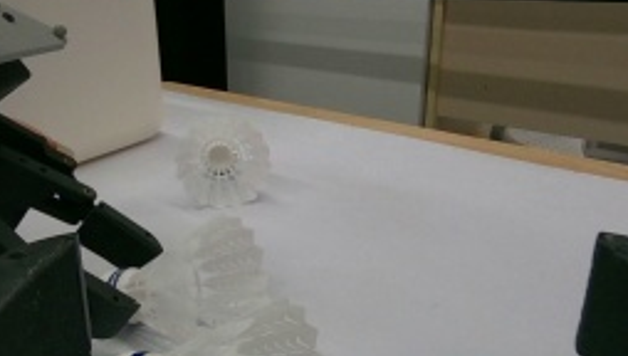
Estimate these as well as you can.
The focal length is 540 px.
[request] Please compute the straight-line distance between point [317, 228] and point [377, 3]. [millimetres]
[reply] Looks like 1347 millimetres.
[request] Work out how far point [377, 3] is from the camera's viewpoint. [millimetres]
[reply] 1566 millimetres or so.
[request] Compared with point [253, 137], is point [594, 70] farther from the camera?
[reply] yes
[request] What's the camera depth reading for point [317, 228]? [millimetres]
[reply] It's 336 millimetres away.
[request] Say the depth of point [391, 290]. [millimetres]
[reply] Maybe 272 millimetres.
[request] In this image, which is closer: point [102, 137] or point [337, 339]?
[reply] Pretty sure it's point [337, 339].
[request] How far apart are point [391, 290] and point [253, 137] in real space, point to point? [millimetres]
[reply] Roughly 154 millimetres.
